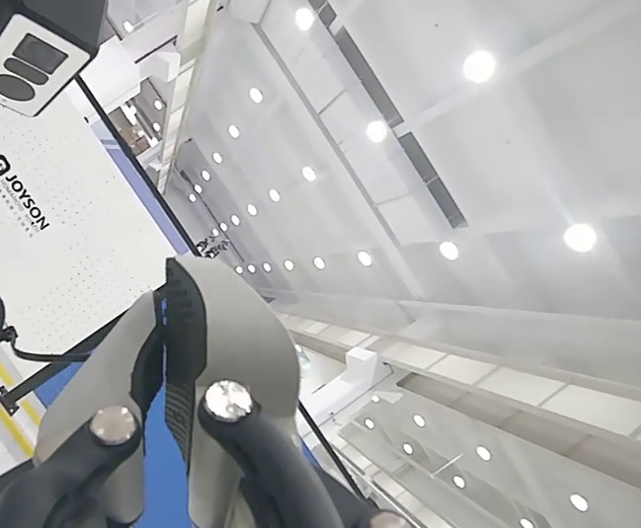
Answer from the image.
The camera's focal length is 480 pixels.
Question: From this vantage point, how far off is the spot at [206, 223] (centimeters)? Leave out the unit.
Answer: 775.6

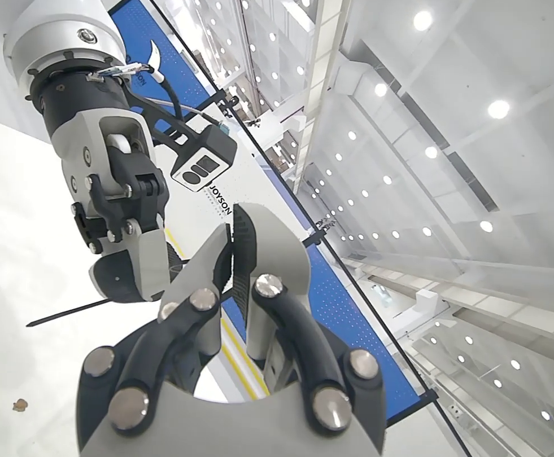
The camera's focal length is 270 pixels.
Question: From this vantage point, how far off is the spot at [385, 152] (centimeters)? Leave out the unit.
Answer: 566.3

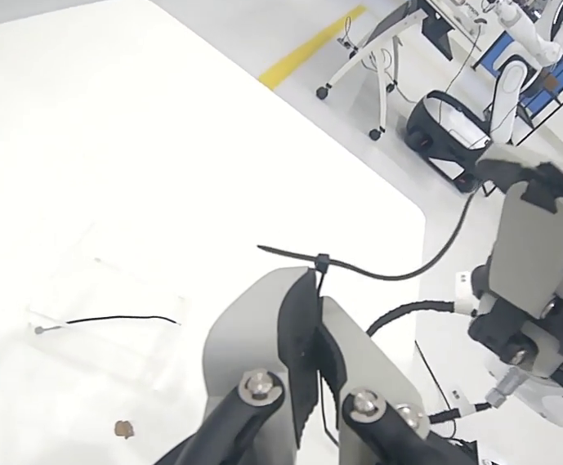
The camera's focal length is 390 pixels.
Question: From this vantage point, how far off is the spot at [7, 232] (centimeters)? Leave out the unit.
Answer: 31.6

